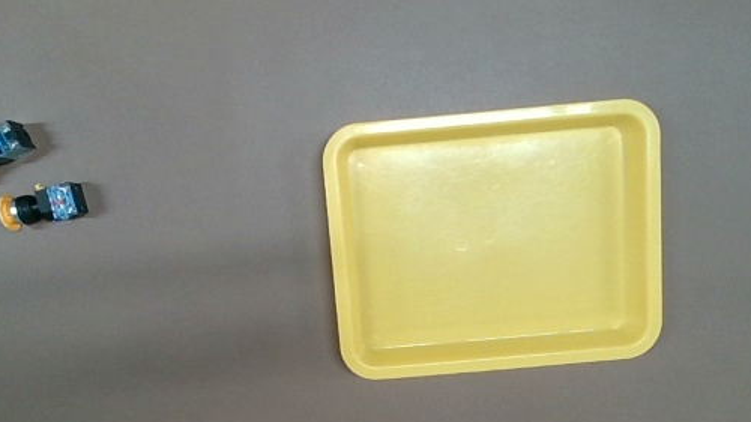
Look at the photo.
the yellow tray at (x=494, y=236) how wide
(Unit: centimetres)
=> 33.4 centimetres
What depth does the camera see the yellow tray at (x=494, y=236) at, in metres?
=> 0.614 metres
